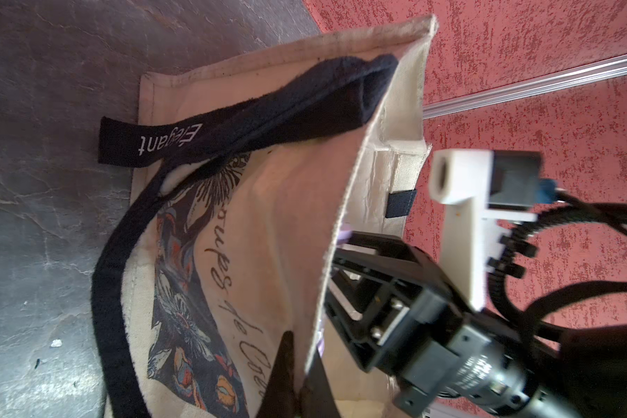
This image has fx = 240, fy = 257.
In the approach direction, what's the distance between the fingertips and the bag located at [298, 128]?
=> 4.1 centimeters.
Move the end effector until it points at the bag — how far in each direction, sideways and vertical?
=> Right 0.0 centimeters, up 7.1 centimeters.
